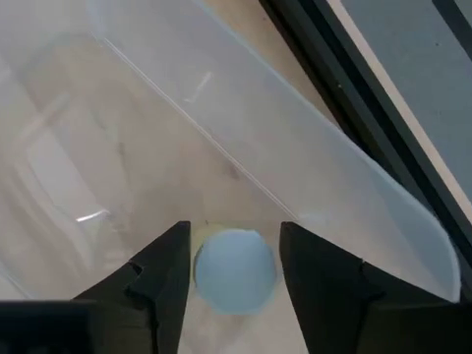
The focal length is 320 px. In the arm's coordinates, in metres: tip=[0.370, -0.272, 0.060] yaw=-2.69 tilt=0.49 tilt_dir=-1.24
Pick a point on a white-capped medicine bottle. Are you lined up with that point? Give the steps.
White-capped medicine bottle: at (234, 272)
Going straight down, the gripper lands at: (241, 233)
Offset right in the image: about -0.004 m
Offset up in the image: about -0.010 m
Image right, in the arm's axes = (cos(yaw), sin(yaw)) = (cos(-2.69), sin(-2.69)) = (-0.900, -0.436)
Image up, in the arm's axes = (-sin(yaw), cos(yaw)) = (0.436, -0.900)
Move = offset right * image right + offset up * image up = -0.004 * (-0.900, -0.436) + (-0.010) * (0.436, -0.900) = (-0.001, 0.011) m
Target = tip + move = (0.370, -0.272) + (-0.001, 0.011) = (0.369, -0.261) m
Length of the move = sqrt((-0.001)^2 + 0.011^2) = 0.011 m
Lined up (within 0.02 m)? 0.011 < 0.02, so yes
